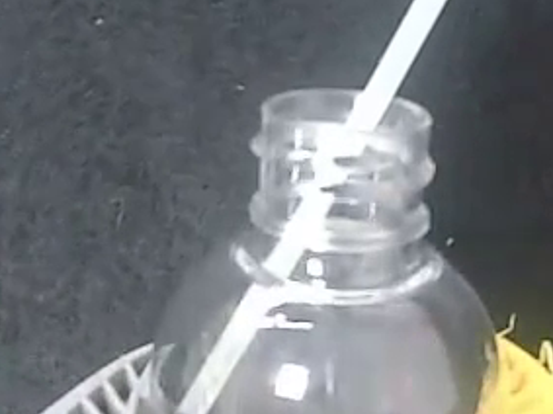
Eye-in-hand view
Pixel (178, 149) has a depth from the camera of 0.15 m.
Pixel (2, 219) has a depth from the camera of 0.15 m.
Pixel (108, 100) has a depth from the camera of 0.15 m.
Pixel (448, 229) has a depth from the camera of 0.14 m.
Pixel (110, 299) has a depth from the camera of 0.15 m.
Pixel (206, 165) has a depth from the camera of 0.15 m.
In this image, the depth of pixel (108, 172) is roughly 0.15 m.
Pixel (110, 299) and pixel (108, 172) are 0.02 m apart.
